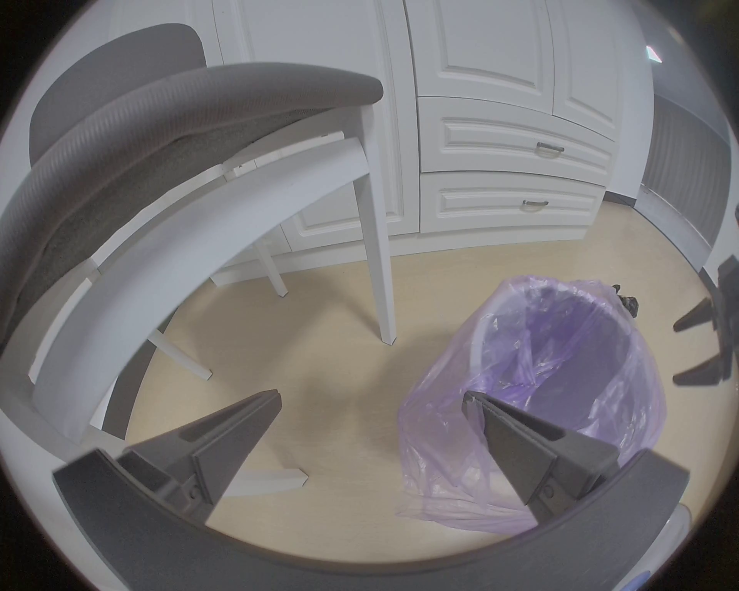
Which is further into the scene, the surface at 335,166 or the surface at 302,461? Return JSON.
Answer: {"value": "surface at 302,461"}
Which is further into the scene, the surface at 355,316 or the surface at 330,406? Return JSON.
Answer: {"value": "surface at 355,316"}
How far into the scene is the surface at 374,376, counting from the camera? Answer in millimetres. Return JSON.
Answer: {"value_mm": 396}
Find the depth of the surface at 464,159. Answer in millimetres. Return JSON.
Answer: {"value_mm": 416}
